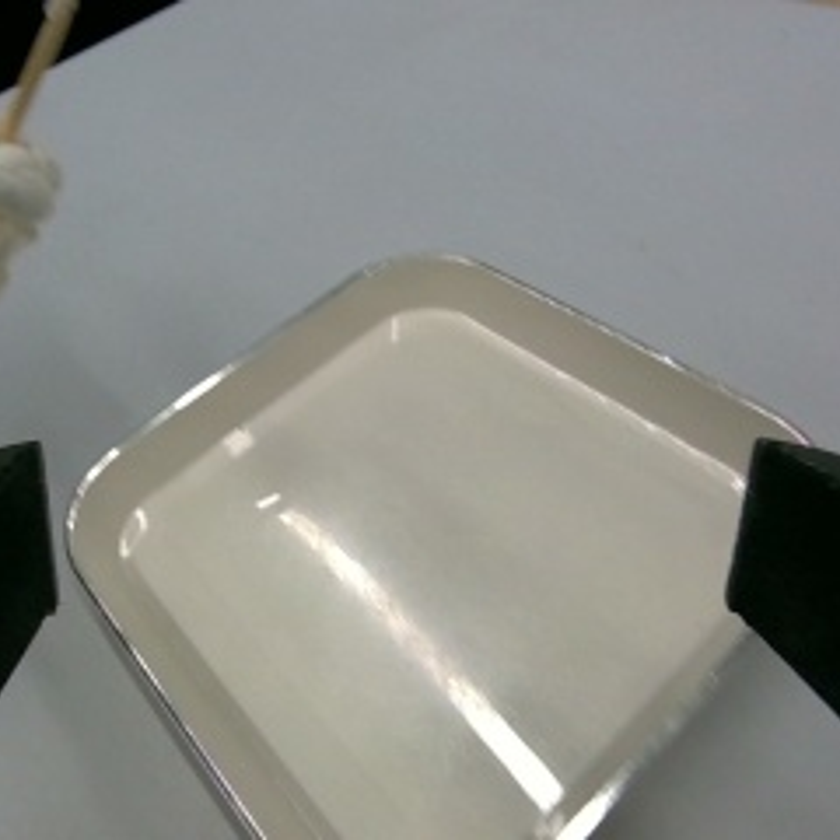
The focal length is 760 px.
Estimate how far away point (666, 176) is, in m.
0.276
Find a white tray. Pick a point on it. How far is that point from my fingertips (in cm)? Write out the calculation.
Where the fingertips would meet: pixel (380, 463), depth ≈ 11.2 cm
White tray: pixel (400, 540), depth ≈ 19.8 cm
Forward = object depth − fingertip depth = 19.8 − 11.2 = 8.6 cm
Right of the fingertips ≈ 1.2 cm
Down from the fingertips ≈ 2.5 cm
Distance = √(forward² + right² + down²) = √(8.6² + 1.2² + 2.5²) = 9.0 cm
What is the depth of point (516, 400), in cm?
22.0
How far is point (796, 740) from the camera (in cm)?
15.2
